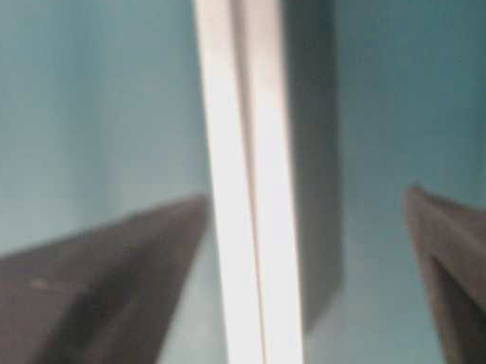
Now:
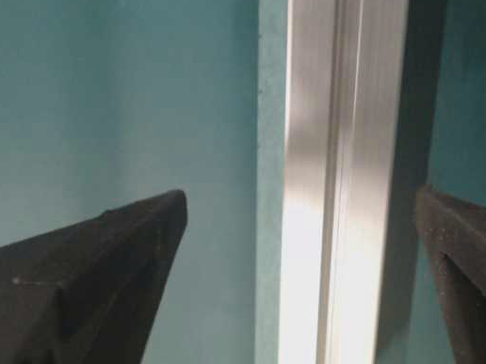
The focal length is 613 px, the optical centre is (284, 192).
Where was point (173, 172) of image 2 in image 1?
[148, 172]
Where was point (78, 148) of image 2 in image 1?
[75, 158]
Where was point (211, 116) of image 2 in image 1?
[173, 126]
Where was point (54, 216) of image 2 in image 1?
[59, 214]
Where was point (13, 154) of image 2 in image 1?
[26, 167]
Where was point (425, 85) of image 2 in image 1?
[329, 91]
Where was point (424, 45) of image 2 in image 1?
[324, 62]
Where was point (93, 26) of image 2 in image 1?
[81, 66]
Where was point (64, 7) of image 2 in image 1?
[60, 54]
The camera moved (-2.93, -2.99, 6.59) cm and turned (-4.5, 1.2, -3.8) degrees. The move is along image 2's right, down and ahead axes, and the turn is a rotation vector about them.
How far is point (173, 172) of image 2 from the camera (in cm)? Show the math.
Same point in image 1: (148, 172)
Lens distortion: small
Corrected for the turn = (148, 172) rotated by (4.5, -1.2, 3.8) degrees = (137, 114)
Shift in y = 114 - 172 = -58 px
Pixels from centre = 114 - 192 = -78 px
Depth = (focal length · move down - pixels from centre · move ahead) / shift = (613 · (-2.99) - (-78) · 6.59) / (-58) = (-1832.87 - (-514.02)) / (-58) = -1318.85 / (-58) = 22.7 cm
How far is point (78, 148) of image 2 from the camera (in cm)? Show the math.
Same point in image 1: (75, 158)
Lens distortion: small
Corrected for the turn = (75, 158) rotated by (4.5, -1.2, 3.8) degrees = (63, 95)
Shift in y = 95 - 148 = -53 px
Pixels from centre = 95 - 192 = -97 px
Depth = (focal length · move down - pixels from centre · move ahead) / shift = (613 · (-2.99) - (-97) · 6.59) / (-53) = (-1832.87 - (-639.23)) / (-53) = -1193.64 / (-53) = 22.5 cm
